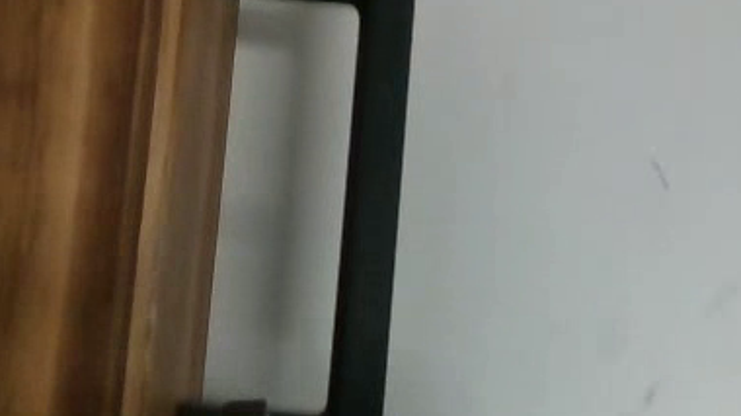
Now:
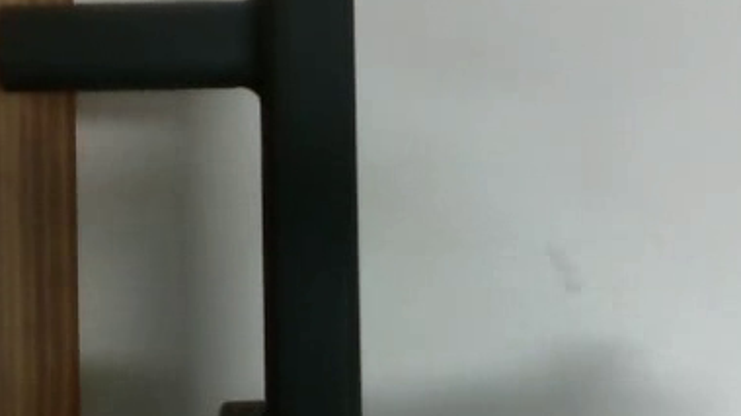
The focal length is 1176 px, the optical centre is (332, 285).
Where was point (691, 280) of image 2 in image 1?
[740, 204]
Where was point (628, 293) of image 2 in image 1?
[701, 206]
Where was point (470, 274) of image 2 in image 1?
[603, 183]
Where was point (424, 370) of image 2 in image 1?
[568, 240]
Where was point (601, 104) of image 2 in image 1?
[693, 88]
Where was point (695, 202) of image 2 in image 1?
out of view
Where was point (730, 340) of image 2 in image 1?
out of view
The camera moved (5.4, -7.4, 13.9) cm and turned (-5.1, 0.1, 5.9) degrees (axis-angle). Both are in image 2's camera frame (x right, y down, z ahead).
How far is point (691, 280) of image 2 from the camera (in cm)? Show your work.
In image 1: (740, 204)
Lens distortion: small
With the camera's turn undone = (740, 204) rotated by (5.1, -0.1, -5.9) degrees = (726, 56)
Disparity in y = 56 - 280 = -224 px
Pixels from centre = 56 - 285 = -229 px
Depth = (focal length × move down - pixels from centre × move ahead) / disparity = (1176 × (-7.4) - (-229) × 13.9) / (-224) = (-8702.4 - (-3183.1)) / (-224) = -5519.3 / (-224) = 24.6 cm
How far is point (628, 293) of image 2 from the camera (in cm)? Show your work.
In image 1: (701, 206)
Lens distortion: small
With the camera's turn undone = (701, 206) rotated by (5.1, -0.1, -5.9) degrees = (687, 62)
Disparity in y = 62 - 293 = -231 px
Pixels from centre = 62 - 285 = -223 px
Depth = (focal length × move down - pixels from centre × move ahead) / disparity = (1176 × (-7.4) - (-223) × 13.9) / (-231) = (-8702.4 - (-3099.7)) / (-231) = -5602.7 / (-231) = 24.3 cm
